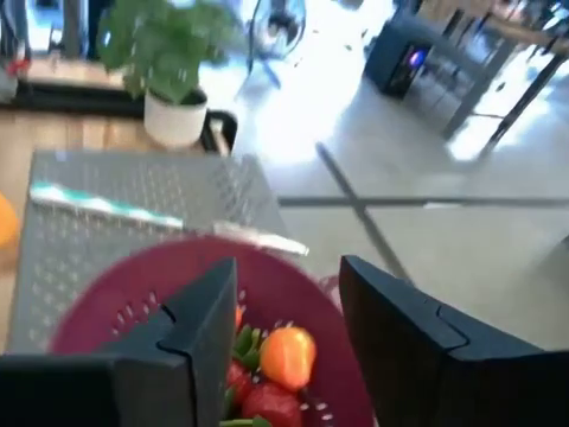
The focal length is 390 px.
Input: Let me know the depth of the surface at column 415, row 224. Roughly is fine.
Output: ~2.17 meters.
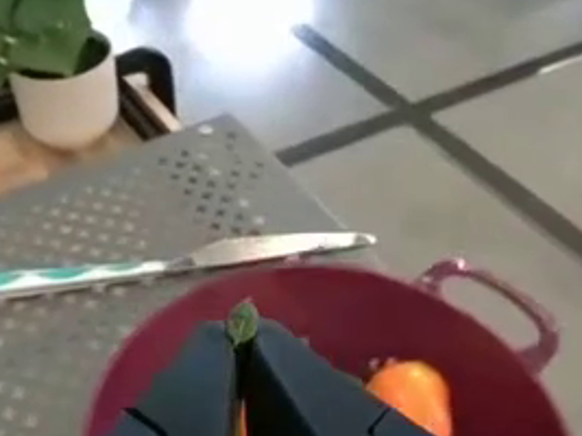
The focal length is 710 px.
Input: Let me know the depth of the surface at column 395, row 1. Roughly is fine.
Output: ~2.68 meters.
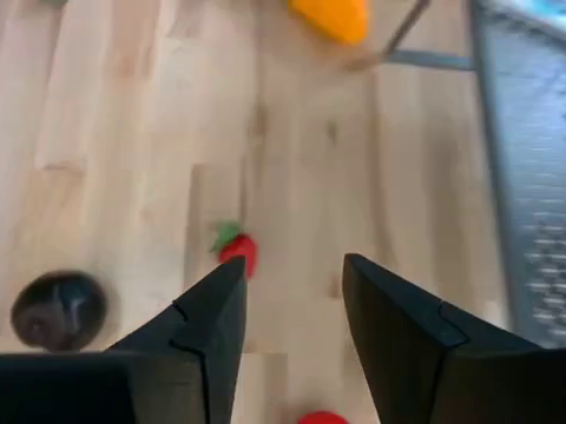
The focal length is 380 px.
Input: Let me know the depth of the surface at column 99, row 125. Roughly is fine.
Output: ~0.33 meters.
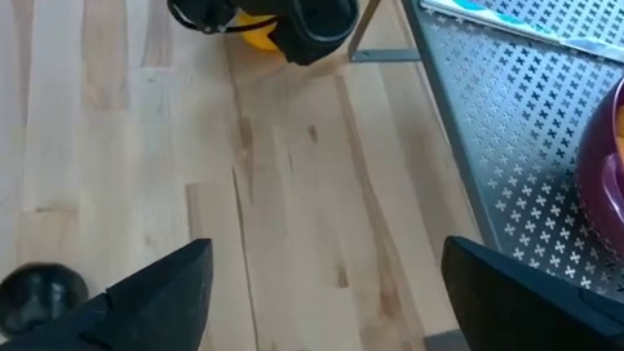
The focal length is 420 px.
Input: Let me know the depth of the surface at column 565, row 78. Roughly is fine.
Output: ~0.33 meters.
